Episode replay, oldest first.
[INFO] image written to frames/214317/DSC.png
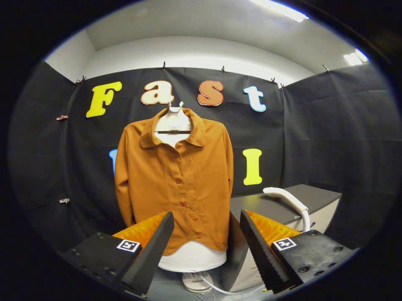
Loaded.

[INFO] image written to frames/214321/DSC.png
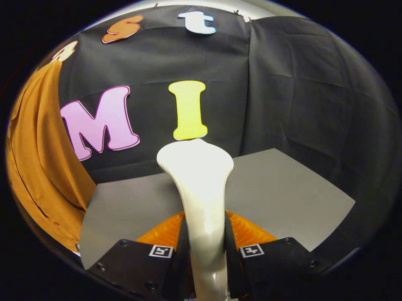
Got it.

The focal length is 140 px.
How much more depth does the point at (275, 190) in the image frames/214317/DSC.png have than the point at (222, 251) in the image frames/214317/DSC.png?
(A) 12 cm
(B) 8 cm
A
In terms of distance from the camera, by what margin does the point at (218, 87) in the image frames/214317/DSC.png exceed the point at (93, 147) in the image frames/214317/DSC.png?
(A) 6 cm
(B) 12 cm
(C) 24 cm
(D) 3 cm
C
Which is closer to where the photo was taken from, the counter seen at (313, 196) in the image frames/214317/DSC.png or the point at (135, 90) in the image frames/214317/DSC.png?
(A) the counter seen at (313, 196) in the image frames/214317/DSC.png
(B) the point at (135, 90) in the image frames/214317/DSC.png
A
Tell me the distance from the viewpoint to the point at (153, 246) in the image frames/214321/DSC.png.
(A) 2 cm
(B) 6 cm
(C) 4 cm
B
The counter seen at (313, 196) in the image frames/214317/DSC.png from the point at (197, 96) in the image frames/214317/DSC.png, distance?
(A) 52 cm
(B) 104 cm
B
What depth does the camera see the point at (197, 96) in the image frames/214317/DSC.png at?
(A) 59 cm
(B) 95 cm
B
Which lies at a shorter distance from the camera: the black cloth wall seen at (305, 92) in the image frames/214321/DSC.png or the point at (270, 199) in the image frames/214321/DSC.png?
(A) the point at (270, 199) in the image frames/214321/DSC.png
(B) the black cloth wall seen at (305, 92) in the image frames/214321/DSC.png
A
